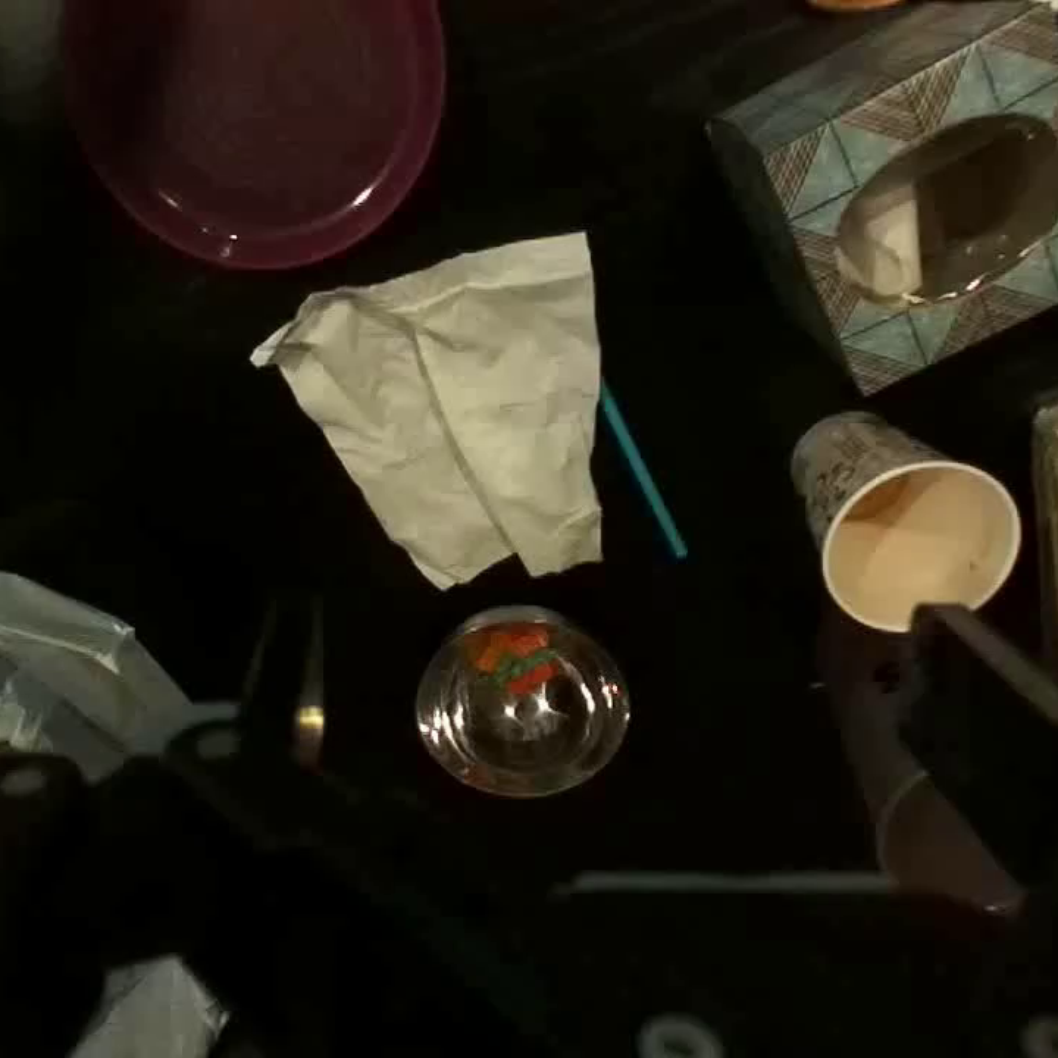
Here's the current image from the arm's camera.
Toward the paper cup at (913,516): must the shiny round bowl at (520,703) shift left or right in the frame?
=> right
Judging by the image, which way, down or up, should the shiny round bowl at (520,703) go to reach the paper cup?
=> up
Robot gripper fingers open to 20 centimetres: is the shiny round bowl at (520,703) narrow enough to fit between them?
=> Yep.
